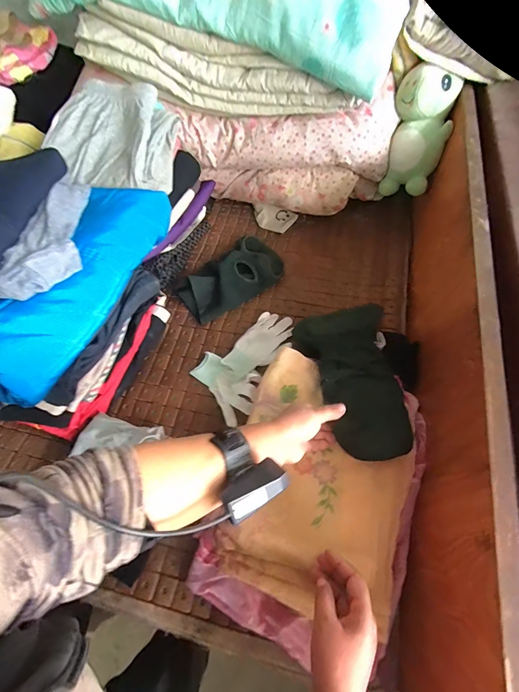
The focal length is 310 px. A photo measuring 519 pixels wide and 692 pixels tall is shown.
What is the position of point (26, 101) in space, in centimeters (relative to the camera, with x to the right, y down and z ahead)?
(-52.3, -54.8, 69.8)

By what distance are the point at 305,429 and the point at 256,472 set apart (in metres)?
0.108

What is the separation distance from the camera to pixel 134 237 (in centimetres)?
51.8

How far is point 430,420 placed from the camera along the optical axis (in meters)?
0.511

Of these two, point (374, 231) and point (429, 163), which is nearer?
point (429, 163)

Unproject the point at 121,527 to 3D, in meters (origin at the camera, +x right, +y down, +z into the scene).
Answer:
(-0.110, 0.145, 0.248)

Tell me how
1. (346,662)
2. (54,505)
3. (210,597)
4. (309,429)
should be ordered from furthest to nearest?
(210,597), (309,429), (346,662), (54,505)

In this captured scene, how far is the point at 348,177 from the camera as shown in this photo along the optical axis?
0.719 meters

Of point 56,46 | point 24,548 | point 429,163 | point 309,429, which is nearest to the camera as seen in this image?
point 24,548

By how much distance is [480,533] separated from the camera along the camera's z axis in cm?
33.5

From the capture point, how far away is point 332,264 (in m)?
0.771

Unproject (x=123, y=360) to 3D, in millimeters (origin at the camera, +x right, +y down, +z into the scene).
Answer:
(-272, 29, 623)

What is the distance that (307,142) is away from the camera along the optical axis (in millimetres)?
667

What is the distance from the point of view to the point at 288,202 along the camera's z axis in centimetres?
77.3

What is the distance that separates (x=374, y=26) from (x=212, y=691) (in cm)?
160.7

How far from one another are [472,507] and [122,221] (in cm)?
63.6

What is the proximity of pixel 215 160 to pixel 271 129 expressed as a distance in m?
0.152

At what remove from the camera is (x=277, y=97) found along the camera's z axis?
64.3 cm

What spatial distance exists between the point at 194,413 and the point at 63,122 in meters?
0.611

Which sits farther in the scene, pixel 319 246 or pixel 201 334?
pixel 319 246

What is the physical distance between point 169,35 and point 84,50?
8.02 inches

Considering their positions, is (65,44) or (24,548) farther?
(65,44)

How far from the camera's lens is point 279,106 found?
2.149ft
